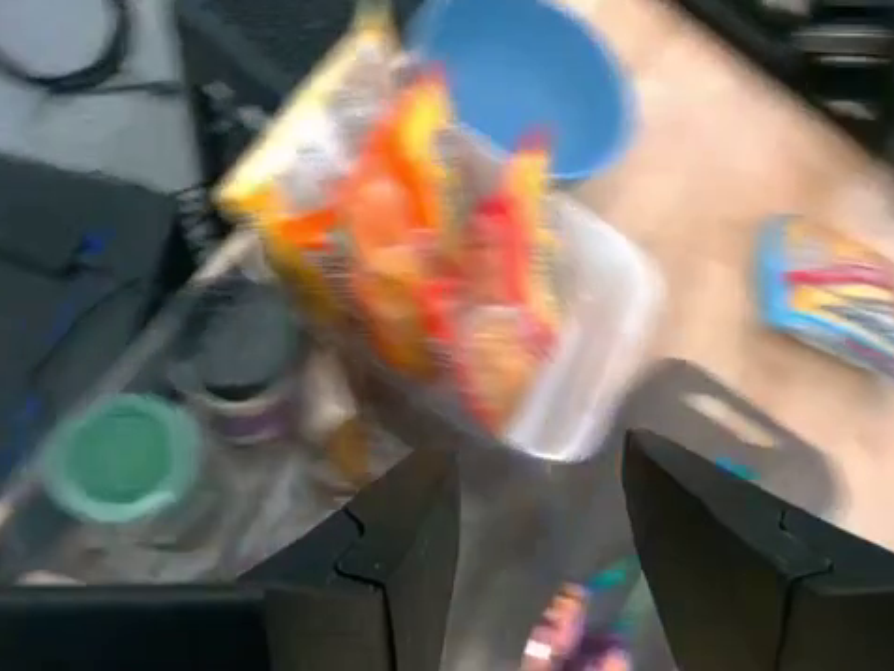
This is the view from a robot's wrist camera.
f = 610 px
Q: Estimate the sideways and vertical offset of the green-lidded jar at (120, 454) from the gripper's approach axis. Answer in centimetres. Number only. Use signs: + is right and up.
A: [-13.3, -5.0]
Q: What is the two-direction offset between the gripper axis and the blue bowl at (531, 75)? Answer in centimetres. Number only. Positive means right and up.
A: [2.4, 8.8]
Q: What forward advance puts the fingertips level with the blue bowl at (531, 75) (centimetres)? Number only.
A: 37.6
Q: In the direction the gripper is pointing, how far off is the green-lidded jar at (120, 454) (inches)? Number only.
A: 3.3
